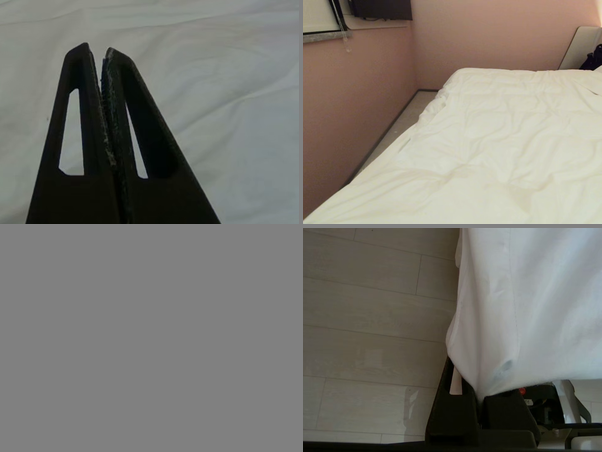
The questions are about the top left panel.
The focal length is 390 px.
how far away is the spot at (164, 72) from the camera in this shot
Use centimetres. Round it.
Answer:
I'd estimate 40 centimetres.
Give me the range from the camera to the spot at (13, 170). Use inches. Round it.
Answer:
Roughly 15 inches.
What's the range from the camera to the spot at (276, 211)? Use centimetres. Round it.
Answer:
Roughly 40 centimetres.
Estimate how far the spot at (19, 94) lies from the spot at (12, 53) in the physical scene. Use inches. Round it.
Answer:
Around 2 inches, point to point.
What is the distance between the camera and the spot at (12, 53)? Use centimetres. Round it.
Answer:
Depth: 39 centimetres.
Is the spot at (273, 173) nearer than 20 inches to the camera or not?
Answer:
Yes
